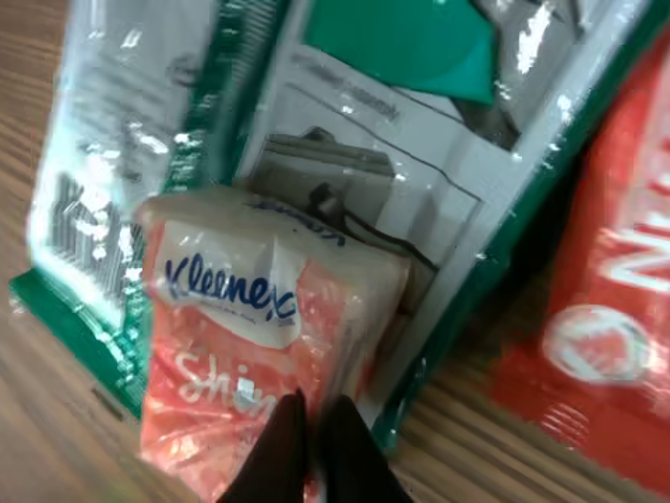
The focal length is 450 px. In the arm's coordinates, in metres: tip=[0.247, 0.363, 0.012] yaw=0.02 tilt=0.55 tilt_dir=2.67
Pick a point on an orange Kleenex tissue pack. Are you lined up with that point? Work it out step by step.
Orange Kleenex tissue pack: at (251, 336)
Going straight down, the gripper lands at: (338, 395)
Offset right in the picture ~ -0.010 m
Offset up in the picture ~ 0.018 m
Picture right, in the arm's axes = (cos(yaw), sin(yaw)) = (cos(0.02), sin(0.02)) = (1.000, 0.020)
Picture up, in the arm's axes = (-sin(yaw), cos(yaw)) = (-0.020, 1.000)
Move = offset right * picture right + offset up * picture up = -0.010 * (1.000, 0.020) + 0.018 * (-0.020, 1.000) = (-0.010, 0.018) m
Goal = tip + move = (0.247, 0.363) + (-0.010, 0.018) = (0.237, 0.381) m
Length of the move = sqrt((-0.010)**2 + 0.018**2) = 0.021 m
Lined up (within 0.02 m)? 0.021 >= 0.02, so no
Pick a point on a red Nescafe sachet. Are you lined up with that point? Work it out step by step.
Red Nescafe sachet: at (656, 266)
Going straight down, the gripper lands at: (338, 395)
Offset right in the picture ~ 0.055 m
Offset up in the picture ~ 0.036 m
Picture right, in the arm's axes = (cos(yaw), sin(yaw)) = (cos(0.02), sin(0.02)) = (1.000, 0.020)
Picture up, in the arm's axes = (-sin(yaw), cos(yaw)) = (-0.020, 1.000)
Move = offset right * picture right + offset up * picture up = 0.055 * (1.000, 0.020) + 0.036 * (-0.020, 1.000) = (0.054, 0.037) m
Goal = tip + move = (0.247, 0.363) + (0.054, 0.037) = (0.301, 0.400) m
Length of the move = sqrt(0.054**2 + 0.037**2) = 0.065 m
Lined up (within 0.02 m)? 0.065 >= 0.02, so no
